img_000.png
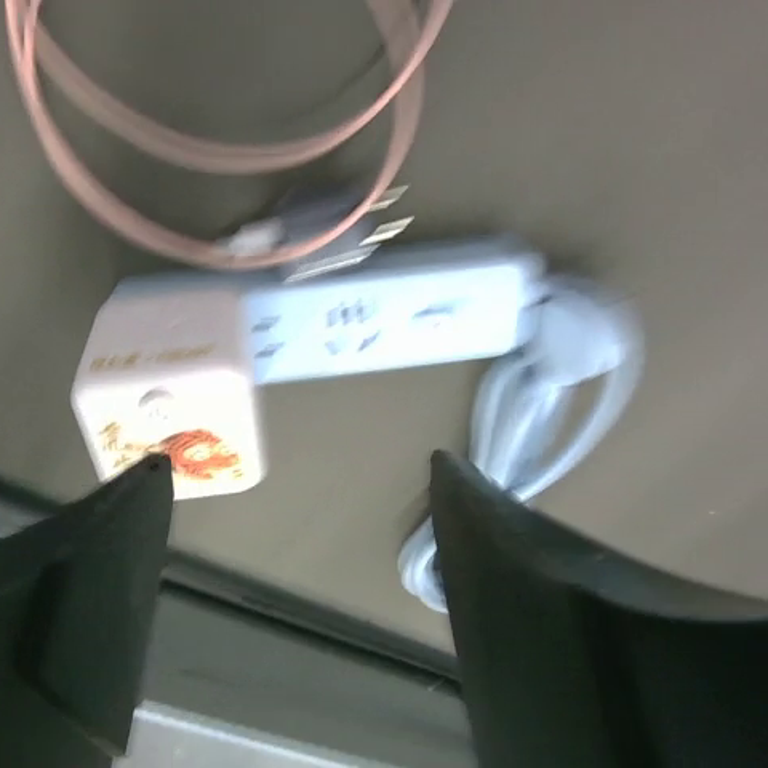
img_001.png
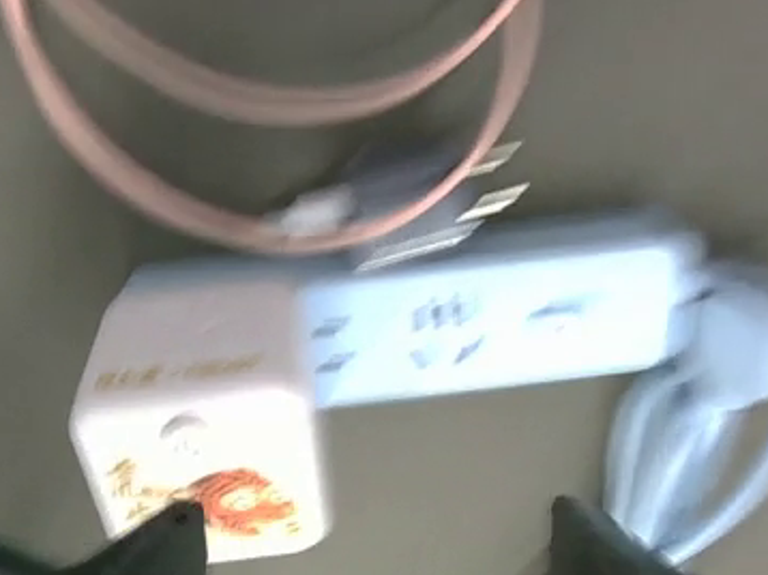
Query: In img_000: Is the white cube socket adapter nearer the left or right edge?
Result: left
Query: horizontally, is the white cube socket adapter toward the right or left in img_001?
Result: left
